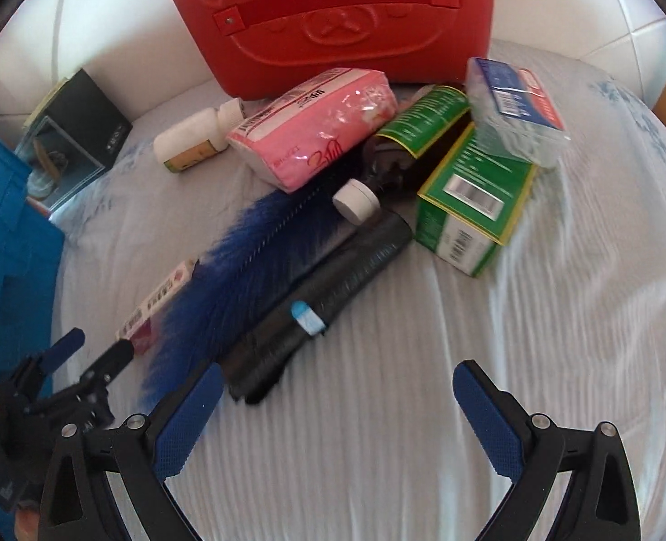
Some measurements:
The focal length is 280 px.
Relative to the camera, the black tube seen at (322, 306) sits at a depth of 15.6 cm.
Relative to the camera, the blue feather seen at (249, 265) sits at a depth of 18.3 cm.
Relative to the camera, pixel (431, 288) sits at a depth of 17.3 cm.
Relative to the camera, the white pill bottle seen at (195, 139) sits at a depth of 23.2 cm.
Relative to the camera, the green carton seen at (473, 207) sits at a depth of 13.3 cm.
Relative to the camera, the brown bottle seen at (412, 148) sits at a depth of 16.0 cm.
